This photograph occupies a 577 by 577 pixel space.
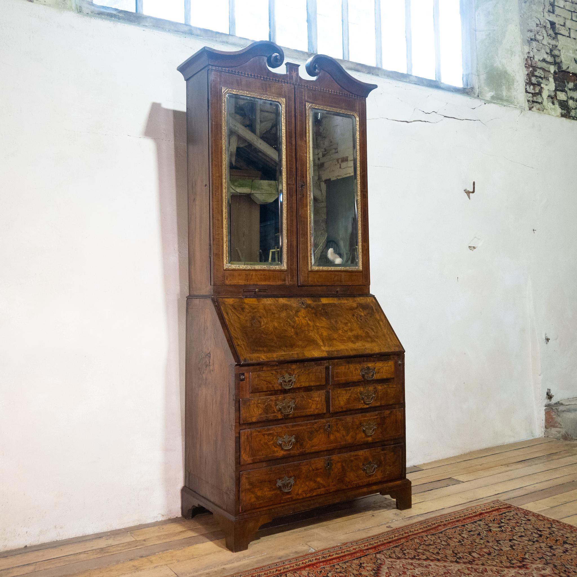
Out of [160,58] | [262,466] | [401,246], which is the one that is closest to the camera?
[262,466]

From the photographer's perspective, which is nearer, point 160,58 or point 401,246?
point 160,58

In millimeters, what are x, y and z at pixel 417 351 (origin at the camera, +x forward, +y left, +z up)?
(4039, -879, -427)

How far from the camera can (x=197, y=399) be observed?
2.93 metres

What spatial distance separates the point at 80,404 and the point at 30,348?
355 mm

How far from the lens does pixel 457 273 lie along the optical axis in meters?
4.26

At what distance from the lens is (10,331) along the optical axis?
2.70 m

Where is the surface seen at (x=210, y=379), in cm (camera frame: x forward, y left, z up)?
(279, 37, -43)

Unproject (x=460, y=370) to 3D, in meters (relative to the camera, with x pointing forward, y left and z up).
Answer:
(4.24, -1.23, -0.59)

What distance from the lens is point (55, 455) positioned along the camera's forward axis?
278 cm

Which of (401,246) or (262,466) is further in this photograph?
(401,246)

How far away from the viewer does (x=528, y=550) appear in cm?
258

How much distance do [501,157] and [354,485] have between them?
2.88 metres

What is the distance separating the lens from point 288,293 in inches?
117

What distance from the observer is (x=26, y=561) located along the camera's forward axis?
8.34ft

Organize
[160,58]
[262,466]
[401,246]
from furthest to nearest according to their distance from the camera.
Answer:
[401,246]
[160,58]
[262,466]

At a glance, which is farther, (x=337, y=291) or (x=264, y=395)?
(x=337, y=291)

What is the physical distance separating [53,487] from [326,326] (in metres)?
1.50

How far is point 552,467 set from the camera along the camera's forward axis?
151 inches

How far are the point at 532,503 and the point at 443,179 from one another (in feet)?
7.21

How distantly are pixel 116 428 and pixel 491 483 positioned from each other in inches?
87.3

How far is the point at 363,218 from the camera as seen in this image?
3.24 metres

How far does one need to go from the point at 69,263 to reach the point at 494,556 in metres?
2.33
